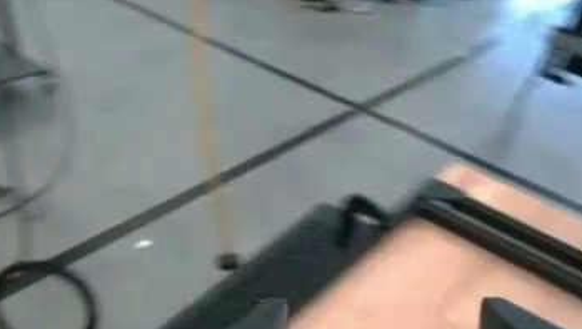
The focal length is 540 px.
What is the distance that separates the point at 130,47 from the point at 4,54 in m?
0.709

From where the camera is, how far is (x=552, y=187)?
8.098ft

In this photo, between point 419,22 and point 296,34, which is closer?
point 296,34

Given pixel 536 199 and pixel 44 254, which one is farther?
pixel 44 254

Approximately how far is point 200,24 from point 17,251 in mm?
2417

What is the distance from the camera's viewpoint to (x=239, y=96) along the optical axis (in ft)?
9.894

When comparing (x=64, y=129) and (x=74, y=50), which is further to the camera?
(x=74, y=50)

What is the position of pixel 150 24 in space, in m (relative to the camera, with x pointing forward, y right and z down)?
(3.805, -0.927, -0.925)

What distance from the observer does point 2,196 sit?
2.104 m

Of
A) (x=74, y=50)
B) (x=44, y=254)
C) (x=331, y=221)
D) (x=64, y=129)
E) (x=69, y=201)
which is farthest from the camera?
(x=74, y=50)

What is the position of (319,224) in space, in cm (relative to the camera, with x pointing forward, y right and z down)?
(113.2, 6.1, 12.8)

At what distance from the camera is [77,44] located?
11.180 feet

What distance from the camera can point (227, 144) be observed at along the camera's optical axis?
256.8cm

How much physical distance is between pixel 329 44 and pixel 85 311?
2.681 m

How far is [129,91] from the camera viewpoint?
9.702 ft

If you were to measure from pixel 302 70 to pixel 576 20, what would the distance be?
7.691 feet

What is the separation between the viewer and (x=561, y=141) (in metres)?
2.885

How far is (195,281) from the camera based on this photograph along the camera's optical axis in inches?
70.22

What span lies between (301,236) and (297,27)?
3154 mm

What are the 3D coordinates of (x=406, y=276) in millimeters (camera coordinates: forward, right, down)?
(657, 144, 140)

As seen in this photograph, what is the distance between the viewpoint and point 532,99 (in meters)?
3.321

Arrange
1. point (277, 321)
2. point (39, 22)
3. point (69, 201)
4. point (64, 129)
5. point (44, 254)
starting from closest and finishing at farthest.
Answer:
point (277, 321)
point (44, 254)
point (69, 201)
point (64, 129)
point (39, 22)

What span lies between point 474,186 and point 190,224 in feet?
4.564
